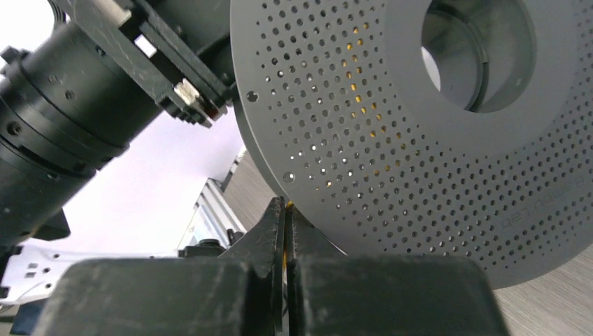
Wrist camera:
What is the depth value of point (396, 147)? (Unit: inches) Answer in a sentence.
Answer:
The camera is separated from point (396, 147) by 4.4 in.
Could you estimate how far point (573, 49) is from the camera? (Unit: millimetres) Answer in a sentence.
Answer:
The distance from the camera to point (573, 49) is 127 mm.
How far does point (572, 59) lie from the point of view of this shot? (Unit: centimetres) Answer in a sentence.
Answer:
Point (572, 59) sits 12.6 cm from the camera.
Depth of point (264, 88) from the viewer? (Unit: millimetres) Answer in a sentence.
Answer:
Looking through the camera, point (264, 88) is about 104 mm away.
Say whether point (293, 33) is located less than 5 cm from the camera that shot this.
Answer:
No
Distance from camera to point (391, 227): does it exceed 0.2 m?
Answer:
No
